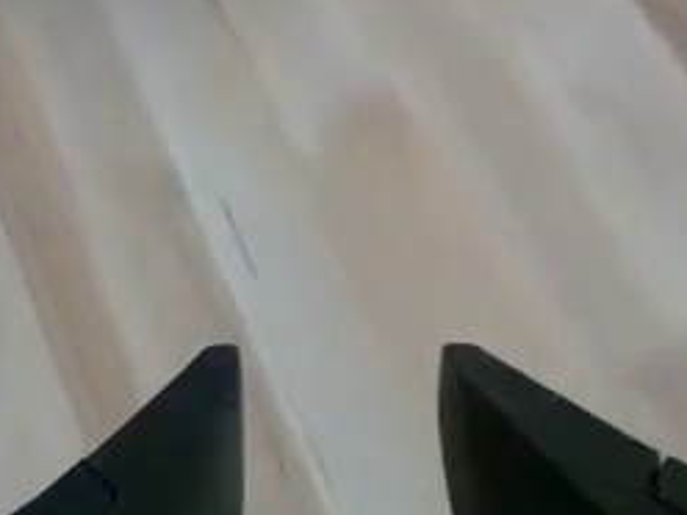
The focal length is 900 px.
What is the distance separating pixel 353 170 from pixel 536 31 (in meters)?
0.08

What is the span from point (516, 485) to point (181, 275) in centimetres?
25.4

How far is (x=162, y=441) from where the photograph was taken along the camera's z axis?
0.258 feet

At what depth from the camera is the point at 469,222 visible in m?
0.31

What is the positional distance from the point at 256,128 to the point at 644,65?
0.14 metres

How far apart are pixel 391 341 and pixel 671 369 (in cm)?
8.5

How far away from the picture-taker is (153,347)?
320 mm

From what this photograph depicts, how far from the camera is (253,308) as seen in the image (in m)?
0.32

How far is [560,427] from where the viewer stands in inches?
3.37

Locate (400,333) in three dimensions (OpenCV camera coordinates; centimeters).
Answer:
(1.8, 2.5, 29.9)

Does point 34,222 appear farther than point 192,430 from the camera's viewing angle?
Yes

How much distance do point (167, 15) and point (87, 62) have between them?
40mm

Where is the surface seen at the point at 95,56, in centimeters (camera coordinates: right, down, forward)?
(-10.5, -8.5, 37.2)

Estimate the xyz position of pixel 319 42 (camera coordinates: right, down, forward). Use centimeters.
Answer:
(-1.0, -8.3, 34.6)

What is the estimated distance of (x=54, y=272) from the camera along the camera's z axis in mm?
341

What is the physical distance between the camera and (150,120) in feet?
1.16

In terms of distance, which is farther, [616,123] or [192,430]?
[616,123]

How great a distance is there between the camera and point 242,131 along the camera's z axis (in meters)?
0.34

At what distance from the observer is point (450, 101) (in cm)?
32.3

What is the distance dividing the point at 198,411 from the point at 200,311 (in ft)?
0.78

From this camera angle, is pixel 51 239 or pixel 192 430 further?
pixel 51 239
